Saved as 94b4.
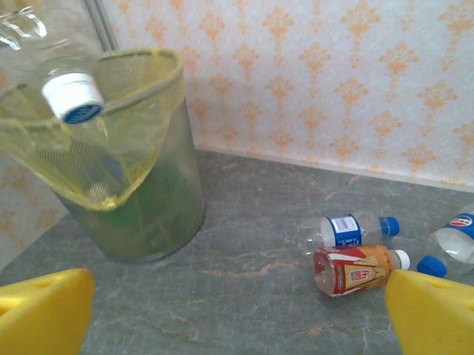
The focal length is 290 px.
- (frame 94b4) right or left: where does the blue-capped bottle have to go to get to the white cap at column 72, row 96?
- left
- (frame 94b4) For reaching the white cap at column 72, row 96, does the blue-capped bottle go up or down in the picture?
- up
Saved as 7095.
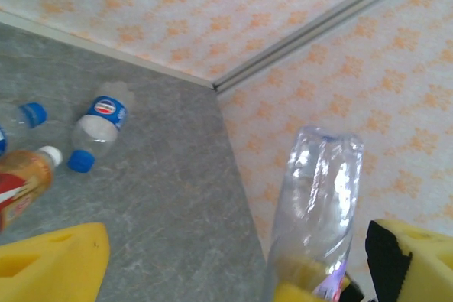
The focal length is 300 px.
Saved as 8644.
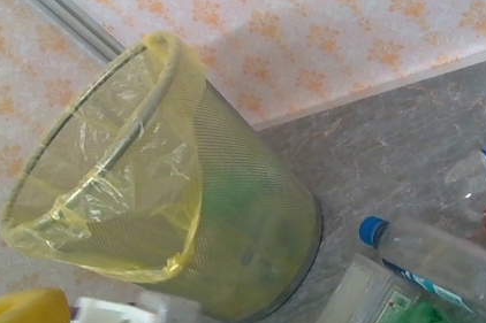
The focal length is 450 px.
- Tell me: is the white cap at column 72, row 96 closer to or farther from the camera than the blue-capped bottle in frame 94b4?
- closer
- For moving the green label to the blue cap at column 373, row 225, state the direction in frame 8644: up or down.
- up
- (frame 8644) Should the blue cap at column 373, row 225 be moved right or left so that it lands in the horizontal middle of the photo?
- left
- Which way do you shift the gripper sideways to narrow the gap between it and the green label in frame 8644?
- right
